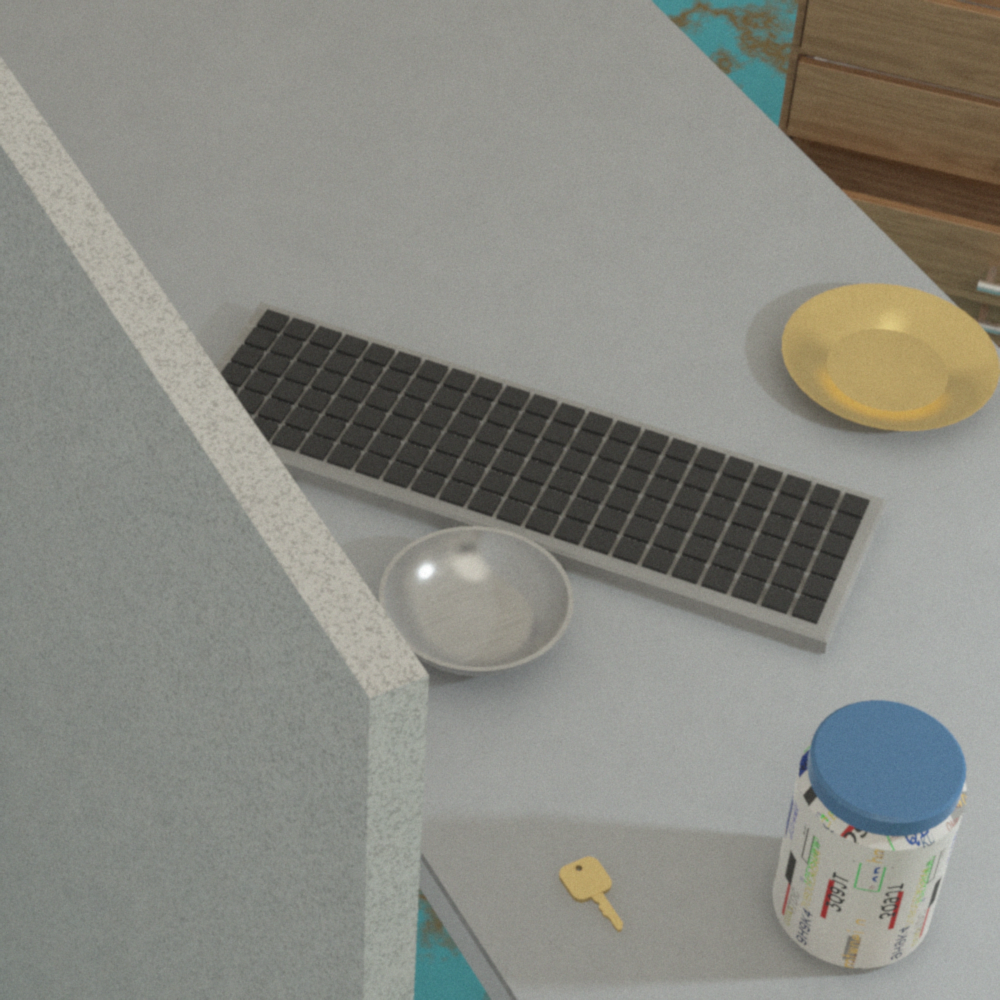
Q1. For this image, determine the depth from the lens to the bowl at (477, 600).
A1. 4.9 feet or so.

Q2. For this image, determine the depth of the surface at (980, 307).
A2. 8.7 feet or so.

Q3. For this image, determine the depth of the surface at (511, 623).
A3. 4.9 feet or so.

